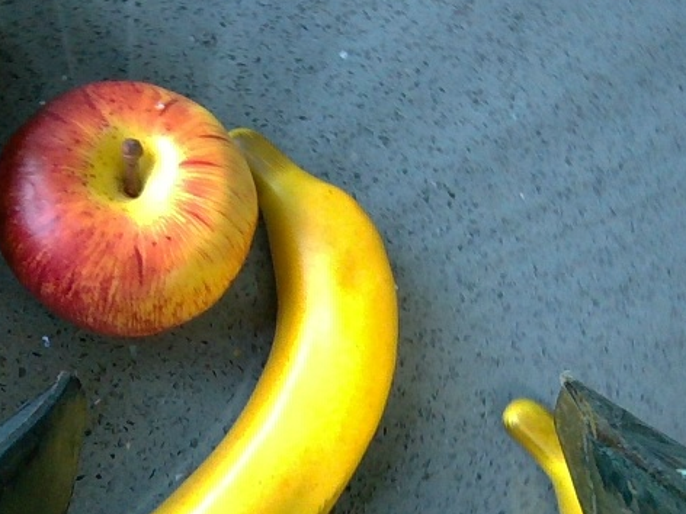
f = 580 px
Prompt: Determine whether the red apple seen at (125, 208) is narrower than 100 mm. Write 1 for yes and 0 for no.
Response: 1

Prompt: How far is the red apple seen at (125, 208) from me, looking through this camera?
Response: 0.147 m

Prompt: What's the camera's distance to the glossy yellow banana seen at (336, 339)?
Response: 0.174 m

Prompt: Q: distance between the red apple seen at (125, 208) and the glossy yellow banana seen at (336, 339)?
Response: 0.073 m

